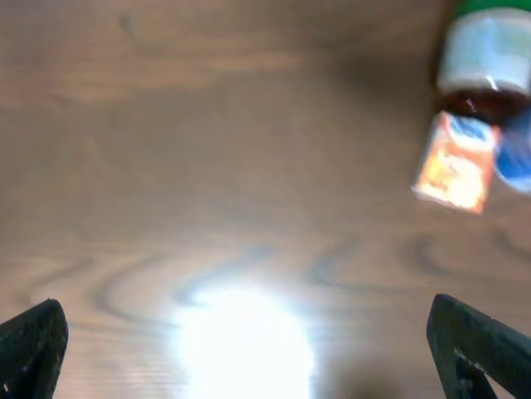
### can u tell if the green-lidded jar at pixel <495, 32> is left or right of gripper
right

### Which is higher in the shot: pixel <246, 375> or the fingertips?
the fingertips

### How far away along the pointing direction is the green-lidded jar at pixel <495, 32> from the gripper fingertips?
approx. 0.23 m

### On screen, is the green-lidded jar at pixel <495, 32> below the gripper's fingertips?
no

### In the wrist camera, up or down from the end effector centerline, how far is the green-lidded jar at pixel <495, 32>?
up by 0.07 m

